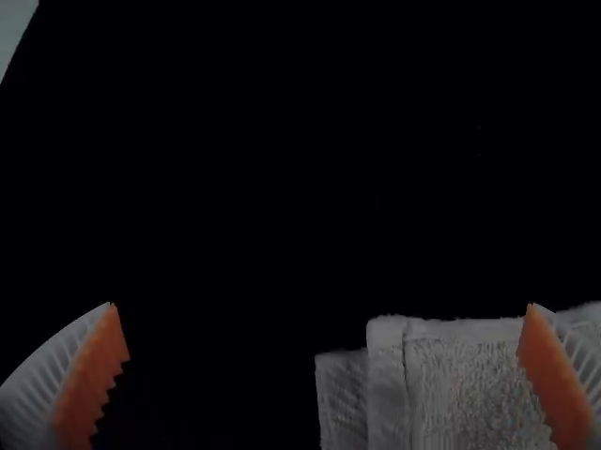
camera-to-point [577, 363] distance: 6.3 cm
point [74, 367] distance to camera: 6.1 cm
camera-to-point [51, 387] distance: 5.7 cm
depth reading for point [65, 403]: 5.5 cm
point [47, 398] distance from viewpoint: 5.5 cm
